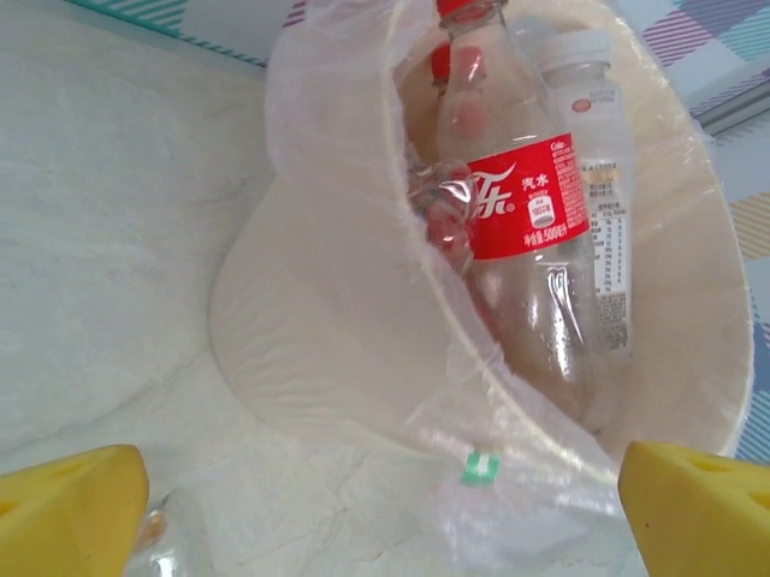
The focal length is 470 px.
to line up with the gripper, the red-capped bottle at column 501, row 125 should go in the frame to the left.
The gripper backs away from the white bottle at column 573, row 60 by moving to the left.
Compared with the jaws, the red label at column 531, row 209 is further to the right in the image.
